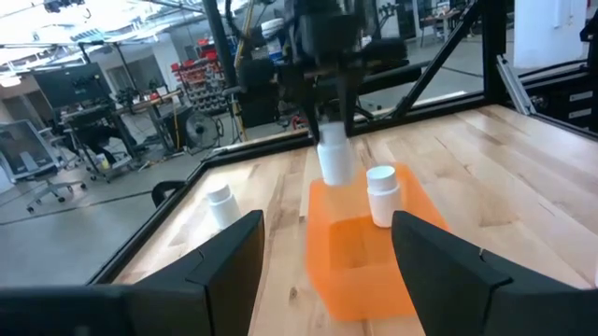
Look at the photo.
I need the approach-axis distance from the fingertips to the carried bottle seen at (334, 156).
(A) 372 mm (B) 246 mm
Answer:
(B)
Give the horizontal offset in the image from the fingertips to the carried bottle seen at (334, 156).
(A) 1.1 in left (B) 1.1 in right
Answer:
(B)
